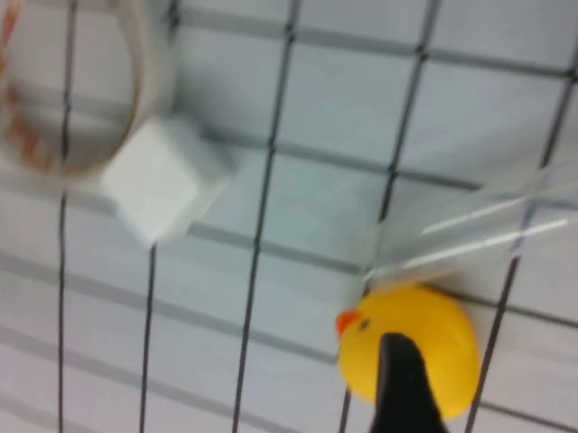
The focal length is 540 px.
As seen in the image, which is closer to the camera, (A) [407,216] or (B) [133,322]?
(A) [407,216]

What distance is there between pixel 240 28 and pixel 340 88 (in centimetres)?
5.4

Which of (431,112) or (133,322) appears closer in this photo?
(431,112)

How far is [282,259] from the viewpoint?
254 millimetres

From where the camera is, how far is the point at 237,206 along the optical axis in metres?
0.257

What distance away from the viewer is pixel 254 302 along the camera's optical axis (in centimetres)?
26.5

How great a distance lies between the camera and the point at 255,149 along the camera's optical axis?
0.248 metres

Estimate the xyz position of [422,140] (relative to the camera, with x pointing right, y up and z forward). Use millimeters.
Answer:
(56, 33, 220)

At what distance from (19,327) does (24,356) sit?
1.9 centimetres

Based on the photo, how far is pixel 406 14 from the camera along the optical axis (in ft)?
0.695

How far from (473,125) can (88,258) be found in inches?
8.05

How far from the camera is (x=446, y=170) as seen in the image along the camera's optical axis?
0.219m

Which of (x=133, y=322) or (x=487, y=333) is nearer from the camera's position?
(x=487, y=333)

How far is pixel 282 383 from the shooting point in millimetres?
268

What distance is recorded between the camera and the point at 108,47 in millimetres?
263

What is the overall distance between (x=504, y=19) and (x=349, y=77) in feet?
0.198

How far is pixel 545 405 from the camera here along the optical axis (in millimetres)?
224

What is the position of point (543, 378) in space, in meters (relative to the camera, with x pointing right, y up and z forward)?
(0.106, -0.063, 0.223)

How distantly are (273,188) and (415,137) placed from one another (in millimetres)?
67

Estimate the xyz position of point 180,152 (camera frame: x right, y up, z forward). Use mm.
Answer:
(-42, 29, 227)

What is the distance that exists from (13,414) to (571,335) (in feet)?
1.051
